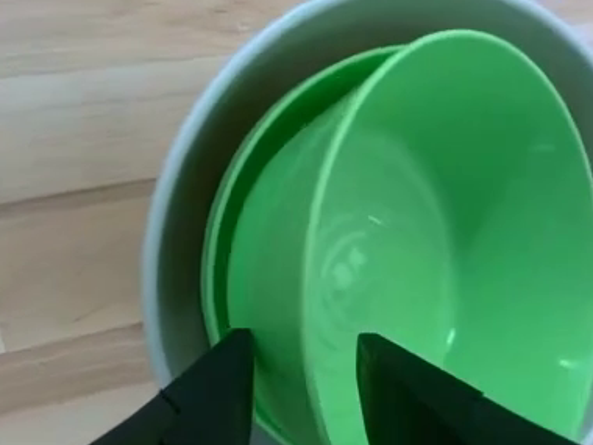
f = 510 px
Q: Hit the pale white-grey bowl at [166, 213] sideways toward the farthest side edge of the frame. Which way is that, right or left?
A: right
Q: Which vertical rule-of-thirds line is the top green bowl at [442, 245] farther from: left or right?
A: left
